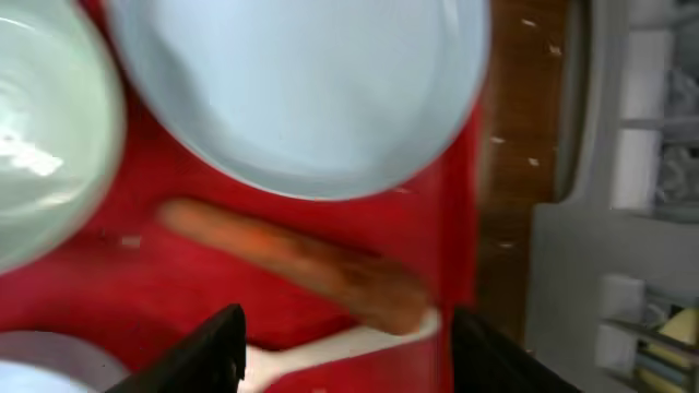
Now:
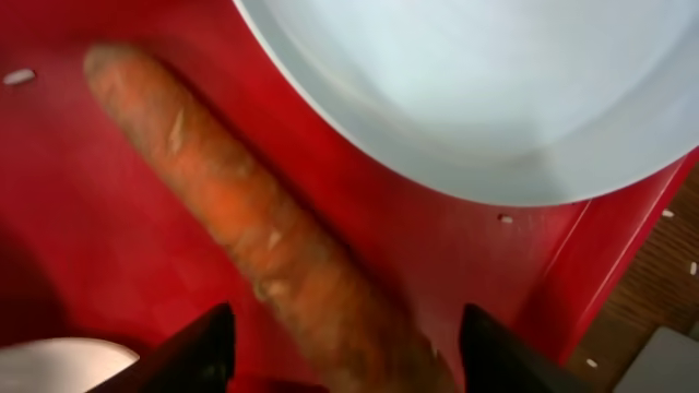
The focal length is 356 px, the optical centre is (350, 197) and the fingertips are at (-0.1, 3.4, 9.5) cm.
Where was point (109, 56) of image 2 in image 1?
[175, 204]
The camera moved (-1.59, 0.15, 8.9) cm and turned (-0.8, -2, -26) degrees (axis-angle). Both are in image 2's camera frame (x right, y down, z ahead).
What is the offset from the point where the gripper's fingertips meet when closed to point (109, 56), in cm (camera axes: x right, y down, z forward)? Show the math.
In image 1: (175, 204)
Lens distortion: small
Corrected for the turn = (175, 204) rotated by (0.8, 2, 26) degrees = (205, 126)
Shift in x = 205 - 109 = 96 px
Pixels from centre = 205 - 350 = -145 px
Depth = (focal length × move right - pixels from centre × move ahead) / shift = (356 × (-1.59) - (-145) × 8.9) / 96 = (-566.04 - (-1290.5)) / 96 = 724.46 / 96 = 7.5 cm
Right of the camera = (x - centre x) × depth / focal length = (109 - 350) × 7.5 / 356 = -5.1 cm
Down from the camera = (y - centre y) × depth / focal length = (56 - 197) × 7.5 / 356 = -3.0 cm
From the fingertips = (right, down, depth) - fingertips = (-5.1, -3.0, 7.5) - (-0.1, 3.4, 9.5) = (-5.0, -6.4, -2.0) cm
Would closing now pinch that exact spot? no
